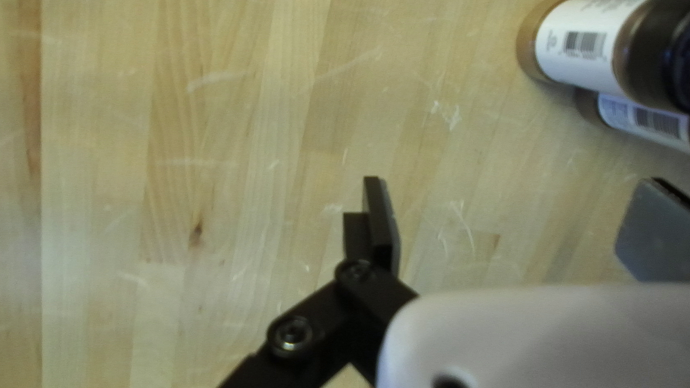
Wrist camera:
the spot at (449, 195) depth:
27.4 centimetres
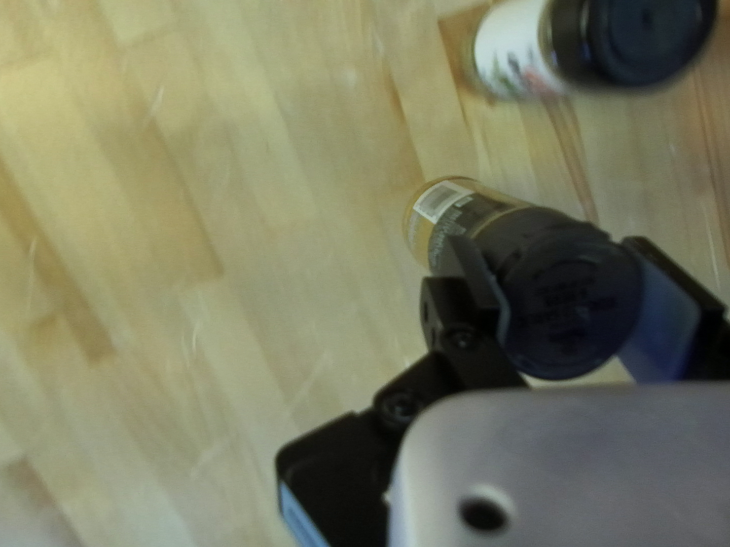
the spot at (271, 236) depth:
26.9 centimetres
